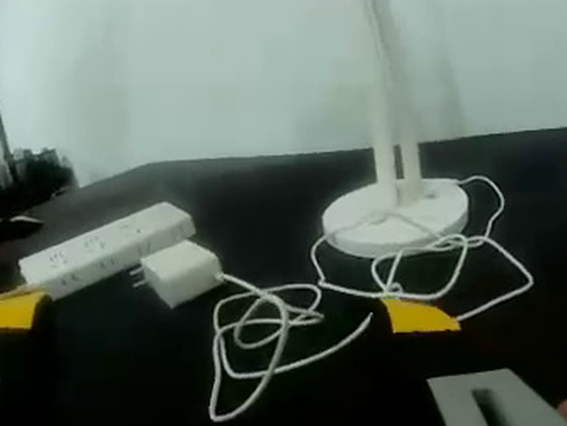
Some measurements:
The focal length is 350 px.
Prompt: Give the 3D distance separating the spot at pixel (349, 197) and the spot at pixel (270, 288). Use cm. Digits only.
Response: 15.5

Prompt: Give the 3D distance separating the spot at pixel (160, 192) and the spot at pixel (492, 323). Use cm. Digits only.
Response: 57.4

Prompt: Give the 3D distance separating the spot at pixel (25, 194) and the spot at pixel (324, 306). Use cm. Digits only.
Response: 147.1

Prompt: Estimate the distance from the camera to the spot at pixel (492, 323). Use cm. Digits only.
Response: 17.9

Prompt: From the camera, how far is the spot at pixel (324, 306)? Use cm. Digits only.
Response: 24.4

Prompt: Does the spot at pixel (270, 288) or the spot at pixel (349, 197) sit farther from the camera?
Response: spot at pixel (349, 197)

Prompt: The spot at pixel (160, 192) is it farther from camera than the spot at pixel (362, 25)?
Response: yes

